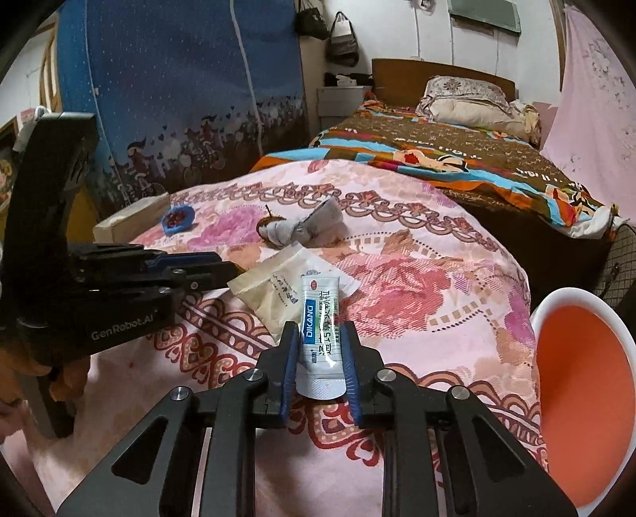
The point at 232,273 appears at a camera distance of 6.4 inches.
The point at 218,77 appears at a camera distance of 31.1 inches.
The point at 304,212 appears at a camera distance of 8.8 inches.
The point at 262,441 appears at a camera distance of 3.2 inches.
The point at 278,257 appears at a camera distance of 7.0 inches.
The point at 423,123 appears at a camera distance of 50.3 inches.
